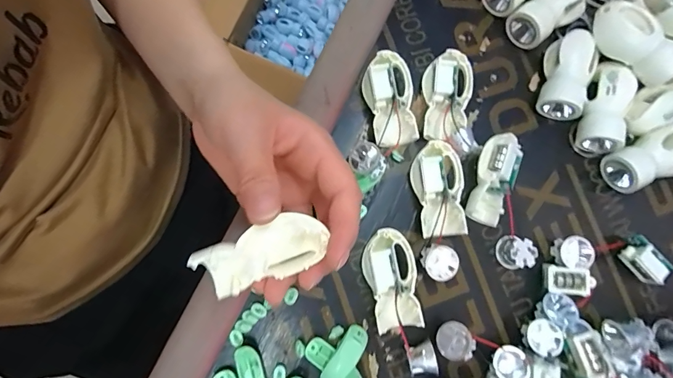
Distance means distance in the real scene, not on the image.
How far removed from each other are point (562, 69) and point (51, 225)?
0.406 metres

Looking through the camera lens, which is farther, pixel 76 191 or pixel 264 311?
pixel 76 191

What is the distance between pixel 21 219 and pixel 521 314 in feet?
1.228

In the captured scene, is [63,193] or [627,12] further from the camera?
[63,193]

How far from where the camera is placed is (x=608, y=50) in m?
0.282

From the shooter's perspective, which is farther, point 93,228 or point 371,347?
point 93,228

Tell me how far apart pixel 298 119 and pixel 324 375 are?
0.166m

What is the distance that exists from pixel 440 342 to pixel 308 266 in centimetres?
11.6

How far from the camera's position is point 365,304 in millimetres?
268

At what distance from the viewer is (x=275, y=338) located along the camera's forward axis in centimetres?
26.1

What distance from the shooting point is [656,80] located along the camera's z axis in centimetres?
27.6

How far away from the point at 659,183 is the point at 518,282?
0.458ft

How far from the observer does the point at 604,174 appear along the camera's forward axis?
294 mm

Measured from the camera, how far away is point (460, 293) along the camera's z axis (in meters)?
0.275

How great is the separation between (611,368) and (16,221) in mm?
419

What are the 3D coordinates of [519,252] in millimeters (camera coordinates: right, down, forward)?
(126, 44, 267)

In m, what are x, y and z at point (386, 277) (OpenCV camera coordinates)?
(0.033, 0.058, 0.252)

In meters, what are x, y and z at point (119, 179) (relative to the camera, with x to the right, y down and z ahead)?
(-0.178, -0.008, 0.317)

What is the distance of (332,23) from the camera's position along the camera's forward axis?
943 millimetres

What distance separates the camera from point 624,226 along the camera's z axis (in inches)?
11.53

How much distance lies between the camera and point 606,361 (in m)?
0.240
